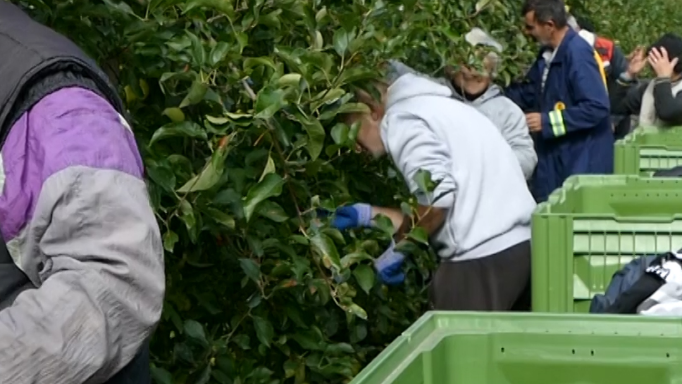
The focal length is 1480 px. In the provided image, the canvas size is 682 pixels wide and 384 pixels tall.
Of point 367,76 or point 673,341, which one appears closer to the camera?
point 673,341

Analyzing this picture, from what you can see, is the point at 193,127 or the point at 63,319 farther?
the point at 193,127

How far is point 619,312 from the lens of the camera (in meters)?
3.26

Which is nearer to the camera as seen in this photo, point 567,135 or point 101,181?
point 101,181

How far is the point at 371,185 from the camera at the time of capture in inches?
185

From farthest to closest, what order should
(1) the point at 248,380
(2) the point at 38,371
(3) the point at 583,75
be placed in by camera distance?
1. (3) the point at 583,75
2. (1) the point at 248,380
3. (2) the point at 38,371

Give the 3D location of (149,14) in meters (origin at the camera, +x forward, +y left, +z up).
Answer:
(3.18, 0.41, 0.38)

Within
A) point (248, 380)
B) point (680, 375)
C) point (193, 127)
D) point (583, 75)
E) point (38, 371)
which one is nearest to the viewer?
point (38, 371)

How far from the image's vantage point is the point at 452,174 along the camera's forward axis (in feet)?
14.9

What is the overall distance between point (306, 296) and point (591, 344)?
140 cm

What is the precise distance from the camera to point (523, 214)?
4746 millimetres

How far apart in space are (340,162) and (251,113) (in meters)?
1.42

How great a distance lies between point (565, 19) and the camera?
7509mm

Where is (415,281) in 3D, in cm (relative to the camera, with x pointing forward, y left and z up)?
(575, -29, -35)

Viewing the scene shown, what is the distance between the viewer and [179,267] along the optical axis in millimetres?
3512

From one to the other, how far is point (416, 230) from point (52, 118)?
2240 mm

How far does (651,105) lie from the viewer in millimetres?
8360

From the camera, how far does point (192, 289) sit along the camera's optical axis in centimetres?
355

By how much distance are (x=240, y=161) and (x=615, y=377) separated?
1315 millimetres

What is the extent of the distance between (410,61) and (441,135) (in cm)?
106

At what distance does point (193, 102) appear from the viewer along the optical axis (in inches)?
123

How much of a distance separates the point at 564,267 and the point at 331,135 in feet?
2.25

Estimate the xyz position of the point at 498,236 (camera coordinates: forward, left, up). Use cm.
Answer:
(467, -50, -14)
